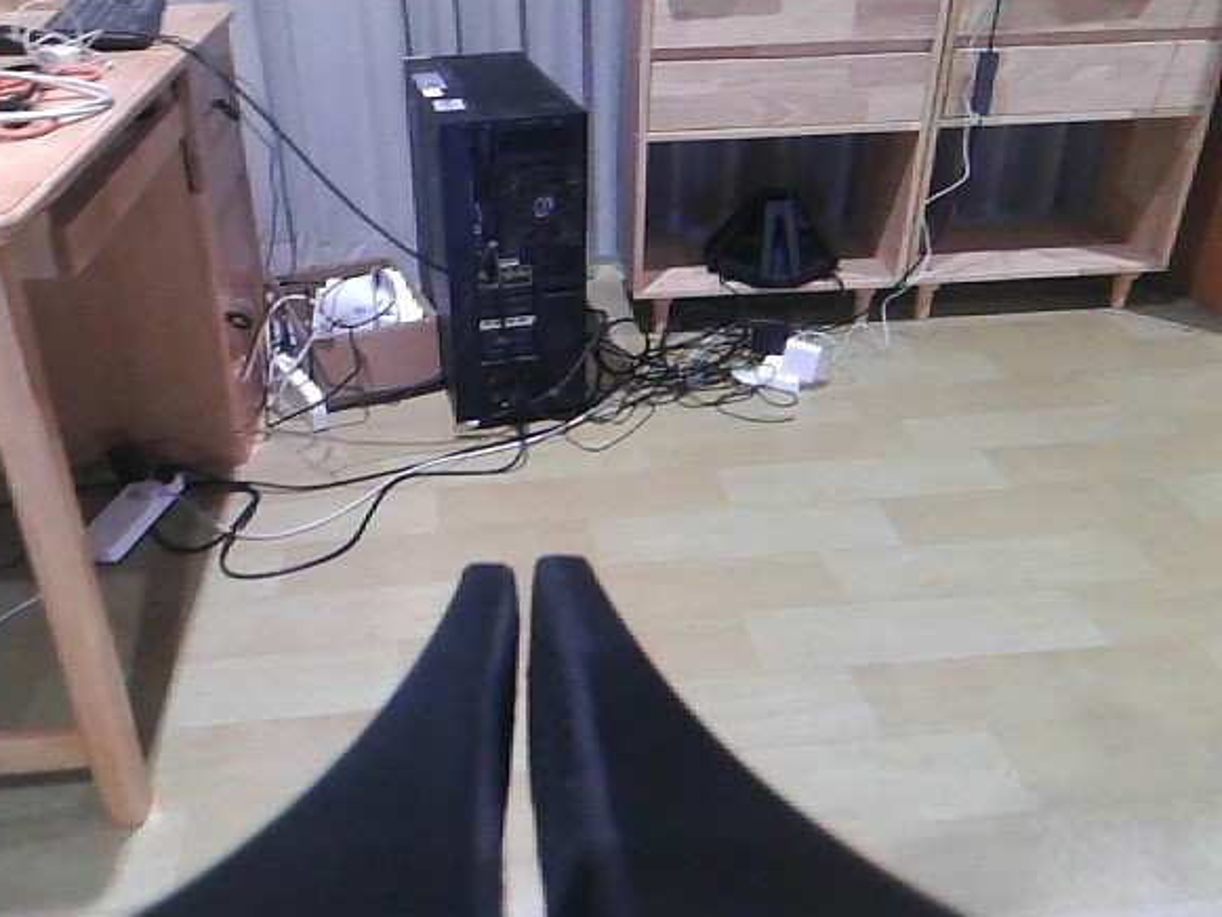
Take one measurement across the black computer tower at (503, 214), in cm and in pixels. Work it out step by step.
Physical size ≈ 73.8 cm
Edges: (493, 53), (517, 420)
Size in pixels = √((517 − 493)² + (420 − 53)²) = 368 px
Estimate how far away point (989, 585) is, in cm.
153.2
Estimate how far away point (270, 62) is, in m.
2.299
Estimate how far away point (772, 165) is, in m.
2.474
